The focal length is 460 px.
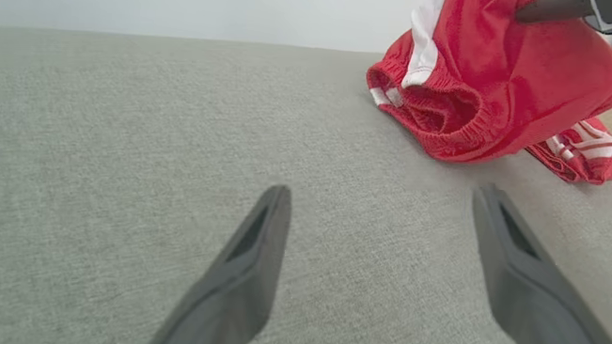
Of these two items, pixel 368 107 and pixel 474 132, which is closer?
pixel 474 132

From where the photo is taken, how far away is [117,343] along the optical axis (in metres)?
0.163

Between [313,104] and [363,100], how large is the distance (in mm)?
59

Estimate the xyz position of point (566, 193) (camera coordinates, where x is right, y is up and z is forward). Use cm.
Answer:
(22.3, -1.8, 36.4)

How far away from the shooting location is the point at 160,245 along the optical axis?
0.659 ft

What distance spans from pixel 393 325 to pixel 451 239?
0.083 metres

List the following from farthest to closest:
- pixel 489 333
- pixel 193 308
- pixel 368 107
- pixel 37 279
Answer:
pixel 368 107, pixel 489 333, pixel 37 279, pixel 193 308

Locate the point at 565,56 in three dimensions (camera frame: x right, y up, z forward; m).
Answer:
(0.185, 0.084, 0.306)

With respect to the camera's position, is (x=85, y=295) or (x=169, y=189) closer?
(x=85, y=295)

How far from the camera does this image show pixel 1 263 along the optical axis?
0.175 meters

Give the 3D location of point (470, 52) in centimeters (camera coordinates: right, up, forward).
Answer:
(12.2, 9.0, 33.0)

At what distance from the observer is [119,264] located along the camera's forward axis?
0.617 ft

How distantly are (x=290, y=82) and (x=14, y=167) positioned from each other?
8.50 inches

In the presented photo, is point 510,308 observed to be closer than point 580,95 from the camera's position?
Yes

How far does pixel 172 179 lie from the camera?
0.236 meters

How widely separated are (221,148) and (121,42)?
16.5 centimetres

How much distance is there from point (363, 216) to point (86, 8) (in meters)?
0.477

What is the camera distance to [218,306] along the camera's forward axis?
0.247 ft

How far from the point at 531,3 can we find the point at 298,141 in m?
0.192

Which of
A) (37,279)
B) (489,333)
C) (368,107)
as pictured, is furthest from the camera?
(368,107)

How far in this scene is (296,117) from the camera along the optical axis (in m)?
0.328

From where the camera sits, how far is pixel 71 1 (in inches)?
22.02

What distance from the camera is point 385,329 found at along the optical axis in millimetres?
200
